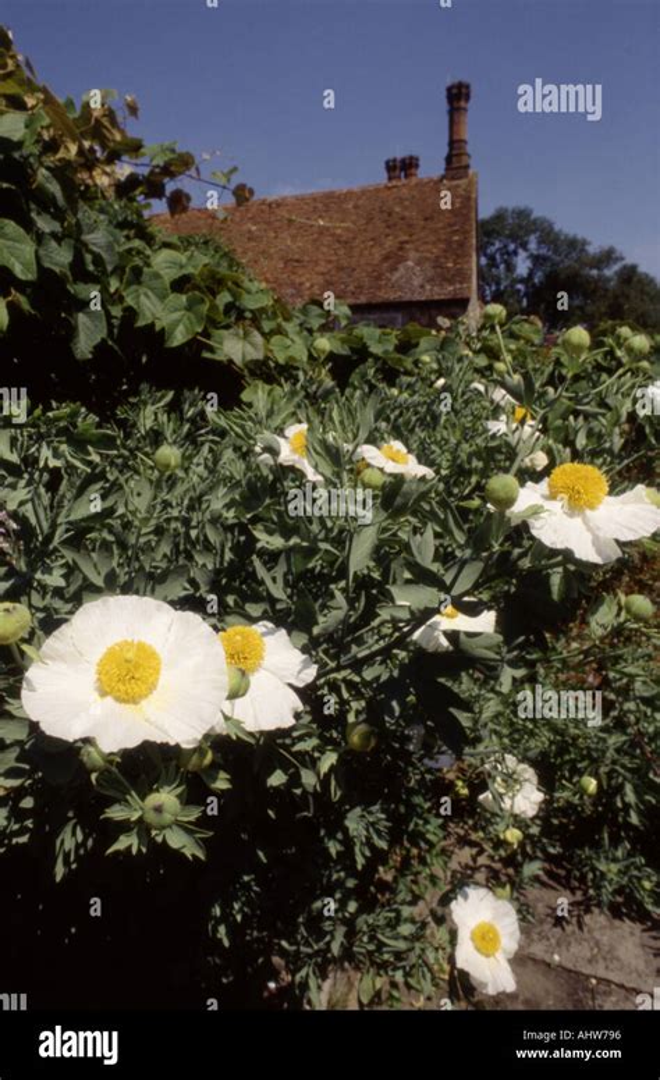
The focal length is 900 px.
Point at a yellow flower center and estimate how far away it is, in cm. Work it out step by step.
Location: (128, 671)
Endpoints: (103, 693), (153, 649)
Apparent span = √((153 − 103)² + (693 − 649)²) = 67 px
Physical span ≈ 4.1 cm
Distance from the camera = focal length × physical span ÷ apparent span = 900 × 4.1 ÷ 67 = 55.1 cm
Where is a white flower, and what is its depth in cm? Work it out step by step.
Location: (128, 675)
Endpoints: (22, 685), (226, 668)
Apparent span = √((226 − 22)² + (685 − 668)²) = 205 px
Physical span ≈ 12.3 cm
Distance from the camera = focal length × physical span ÷ apparent span = 900 × 12.3 ÷ 205 = 54.0 cm
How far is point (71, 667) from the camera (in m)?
0.544
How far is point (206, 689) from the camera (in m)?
0.536
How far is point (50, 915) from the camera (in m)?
0.679
